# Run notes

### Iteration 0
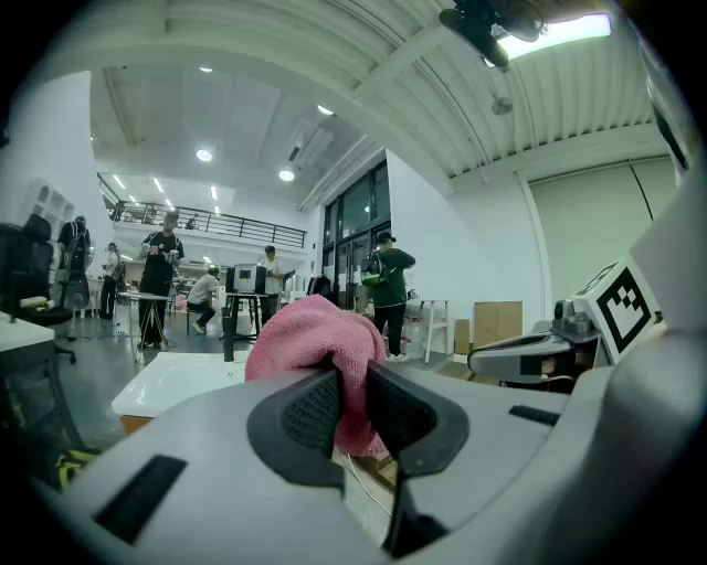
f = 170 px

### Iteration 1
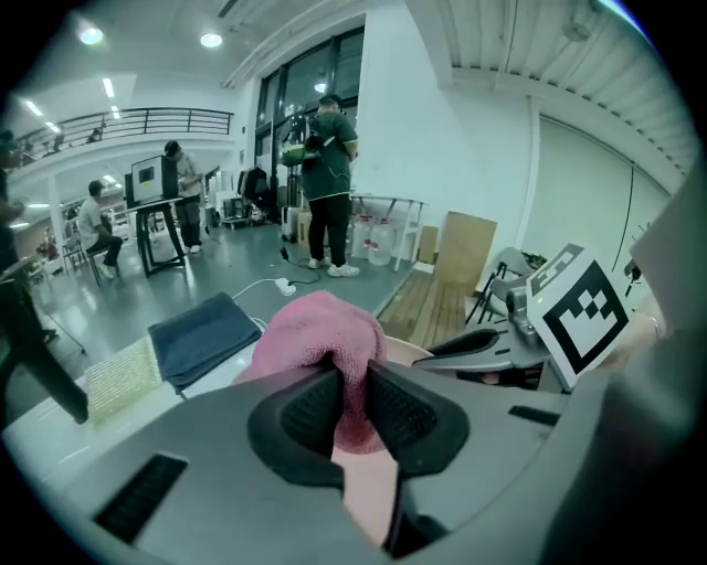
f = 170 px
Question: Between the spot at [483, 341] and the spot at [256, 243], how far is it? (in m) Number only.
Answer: 2.86

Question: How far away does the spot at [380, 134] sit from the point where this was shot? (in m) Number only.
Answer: 1.93

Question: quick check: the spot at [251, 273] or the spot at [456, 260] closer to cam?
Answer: spot at [251, 273]

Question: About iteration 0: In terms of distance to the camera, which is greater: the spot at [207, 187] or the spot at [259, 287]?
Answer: spot at [207, 187]

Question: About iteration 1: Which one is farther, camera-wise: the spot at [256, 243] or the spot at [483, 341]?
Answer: spot at [256, 243]

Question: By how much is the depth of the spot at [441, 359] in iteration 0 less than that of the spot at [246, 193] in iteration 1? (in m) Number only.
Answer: 1.48

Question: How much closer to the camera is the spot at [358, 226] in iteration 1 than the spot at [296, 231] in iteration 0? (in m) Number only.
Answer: 4.85

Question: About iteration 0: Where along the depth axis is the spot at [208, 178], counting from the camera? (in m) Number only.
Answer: 4.50

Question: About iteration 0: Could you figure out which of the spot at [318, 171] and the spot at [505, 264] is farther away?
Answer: spot at [318, 171]

